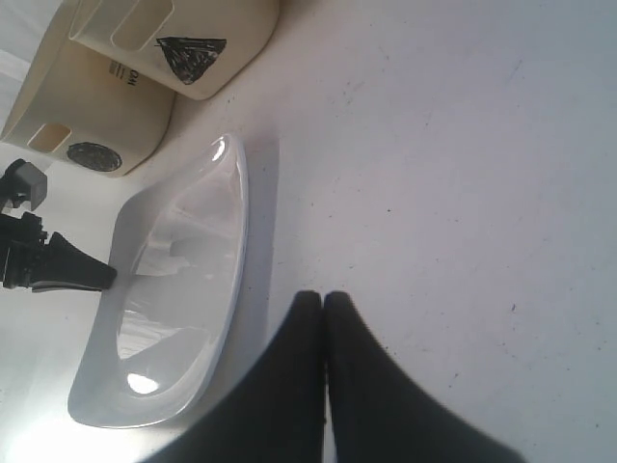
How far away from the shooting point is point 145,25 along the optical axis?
1.467 feet

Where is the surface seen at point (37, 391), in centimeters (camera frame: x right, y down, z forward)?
(-29.2, 19.7, 51.8)

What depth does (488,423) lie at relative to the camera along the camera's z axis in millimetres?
192

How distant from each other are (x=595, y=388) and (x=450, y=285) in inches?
2.84

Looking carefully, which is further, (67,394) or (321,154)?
(67,394)

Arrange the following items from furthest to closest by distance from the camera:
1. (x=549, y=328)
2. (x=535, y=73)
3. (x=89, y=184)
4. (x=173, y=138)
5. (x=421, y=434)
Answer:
1. (x=89, y=184)
2. (x=173, y=138)
3. (x=535, y=73)
4. (x=549, y=328)
5. (x=421, y=434)

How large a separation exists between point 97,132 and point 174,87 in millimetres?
114

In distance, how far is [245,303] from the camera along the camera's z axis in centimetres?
33.3

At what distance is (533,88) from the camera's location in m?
0.24

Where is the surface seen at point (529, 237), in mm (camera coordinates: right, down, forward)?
(99, 13, 213)

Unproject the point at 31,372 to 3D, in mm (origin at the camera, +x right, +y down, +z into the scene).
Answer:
(-317, 189, 552)

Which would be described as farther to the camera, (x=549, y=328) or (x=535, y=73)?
(x=535, y=73)

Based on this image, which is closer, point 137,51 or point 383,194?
point 383,194

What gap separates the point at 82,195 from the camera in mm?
712

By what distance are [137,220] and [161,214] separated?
4.6 centimetres

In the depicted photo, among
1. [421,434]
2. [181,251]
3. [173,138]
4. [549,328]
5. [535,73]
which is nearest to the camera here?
[421,434]

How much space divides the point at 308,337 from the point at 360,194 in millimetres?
212

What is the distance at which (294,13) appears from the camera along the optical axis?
18.76 inches

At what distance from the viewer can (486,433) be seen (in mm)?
191

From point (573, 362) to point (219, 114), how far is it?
1.328ft

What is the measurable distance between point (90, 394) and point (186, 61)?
12.79 inches

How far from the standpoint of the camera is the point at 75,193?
2.448ft

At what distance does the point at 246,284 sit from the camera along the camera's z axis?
1.119 ft
